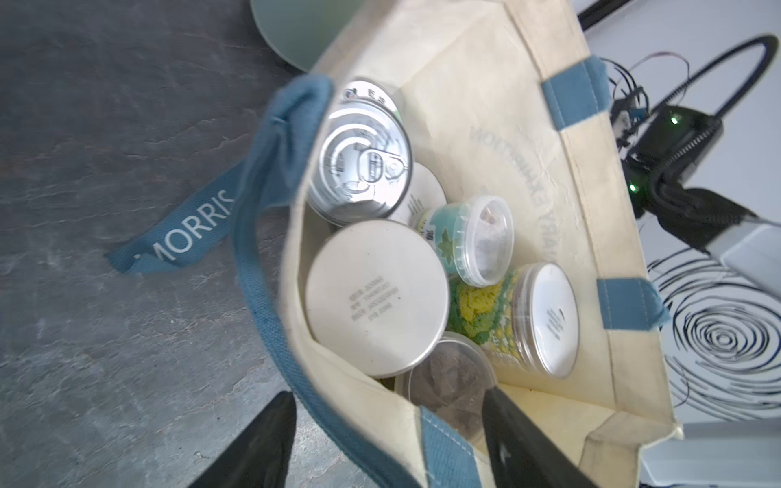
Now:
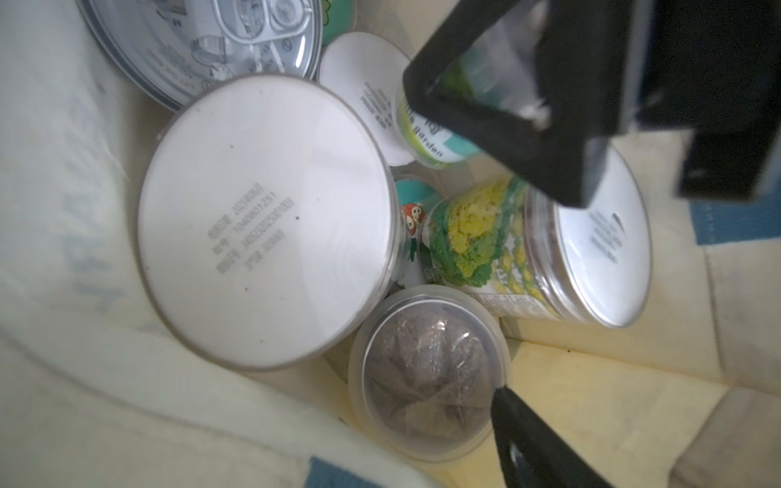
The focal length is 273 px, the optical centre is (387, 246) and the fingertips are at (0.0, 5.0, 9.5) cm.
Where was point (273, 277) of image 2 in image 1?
[383, 326]
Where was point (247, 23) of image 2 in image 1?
[372, 174]
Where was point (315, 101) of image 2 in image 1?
[414, 239]
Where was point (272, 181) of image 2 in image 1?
[388, 276]
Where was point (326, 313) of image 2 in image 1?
[411, 349]
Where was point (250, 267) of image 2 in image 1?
[370, 320]
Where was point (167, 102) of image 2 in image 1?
[325, 216]
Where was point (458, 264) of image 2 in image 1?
[465, 327]
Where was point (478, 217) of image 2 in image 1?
[482, 300]
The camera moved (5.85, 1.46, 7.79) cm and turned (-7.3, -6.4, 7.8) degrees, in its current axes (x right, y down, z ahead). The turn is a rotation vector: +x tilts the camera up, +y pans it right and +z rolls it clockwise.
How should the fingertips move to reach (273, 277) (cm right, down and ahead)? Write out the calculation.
Match in image 1: (383, 326)
Lens distortion: small
Without the rotation = (383, 326) rotated by (7.3, 6.4, -7.8) degrees = (422, 288)
Disparity in x = 422 - 273 = 149 px
Pixels from centre = 422 - 387 = 35 px
Depth = (focal length · move right - pixels from centre · move ahead) / disparity = (273 · 5.85 - 35 · 7.79) / 149 = (1597.05 - 272.65) / 149 = 1324.4 / 149 = 8.9 cm
Right of the camera = (x - centre x) · depth / focal length = (273 - 387) · 8.9 / 273 = -3.7 cm
Down from the camera = (y - centre y) · depth / focal length = (277 - 246) · 8.9 / 273 = 1.0 cm
Offset = (right, down, depth) - fingertips = (-3.7, 1.0, 8.9) - (0.0, 5.0, 9.5) = (-3.7, -4.0, -0.6) cm
If I closed now, would that point be between the fingertips? no
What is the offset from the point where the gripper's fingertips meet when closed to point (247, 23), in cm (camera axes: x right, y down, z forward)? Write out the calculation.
Match in image 1: (372, 174)
Lens distortion: small
Without the rotation = (372, 174) rotated by (7.3, 6.4, -7.8) degrees = (390, 136)
Disparity in x = 390 - 247 = 143 px
Pixels from centre = 390 - 387 = 3 px
Depth = (focal length · move right - pixels from centre · move ahead) / disparity = (273 · 5.85 - 3 · 7.79) / 143 = (1597.05 - 23.37) / 143 = 1573.68 / 143 = 11.0 cm
Right of the camera ≈ -5.7 cm
Down from the camera ≈ -8.4 cm
Offset = (right, down, depth) - fingertips = (-5.7, -8.4, 11.0) - (0.0, 5.0, 9.5) = (-5.7, -13.4, 1.5) cm
If I closed now, would that point be between the fingertips? no
